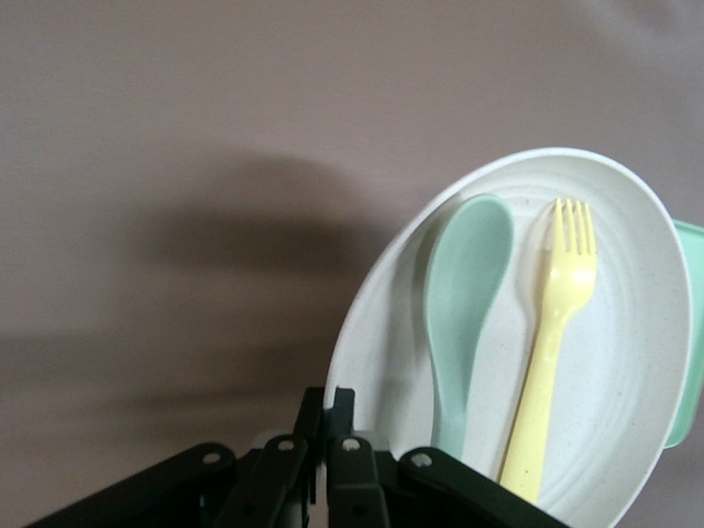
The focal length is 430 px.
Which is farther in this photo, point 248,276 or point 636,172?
point 636,172

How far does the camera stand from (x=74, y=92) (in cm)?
19.3

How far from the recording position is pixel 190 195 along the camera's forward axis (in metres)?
0.22

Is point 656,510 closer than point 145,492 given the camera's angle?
No

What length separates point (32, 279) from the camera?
196 mm

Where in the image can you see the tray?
(697, 330)

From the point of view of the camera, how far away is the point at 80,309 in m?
0.21

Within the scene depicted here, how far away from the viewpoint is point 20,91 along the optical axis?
0.605 ft

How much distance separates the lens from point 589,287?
18.6 centimetres

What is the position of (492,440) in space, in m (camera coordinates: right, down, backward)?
(0.064, 0.080, -0.199)

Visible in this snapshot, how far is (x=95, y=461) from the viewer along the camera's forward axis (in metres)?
0.22

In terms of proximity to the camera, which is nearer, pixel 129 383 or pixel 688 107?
pixel 129 383

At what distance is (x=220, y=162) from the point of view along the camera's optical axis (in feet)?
0.75

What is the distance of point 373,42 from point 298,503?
253mm

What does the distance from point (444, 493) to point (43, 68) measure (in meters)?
0.23

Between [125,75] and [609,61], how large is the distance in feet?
1.26

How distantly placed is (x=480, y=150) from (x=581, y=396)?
0.18 metres

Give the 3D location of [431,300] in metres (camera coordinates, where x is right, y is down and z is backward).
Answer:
(0.028, 0.012, -0.157)

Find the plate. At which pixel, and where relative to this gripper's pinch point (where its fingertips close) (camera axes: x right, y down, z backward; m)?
[638,362], offset (0.155, -0.014, -0.051)
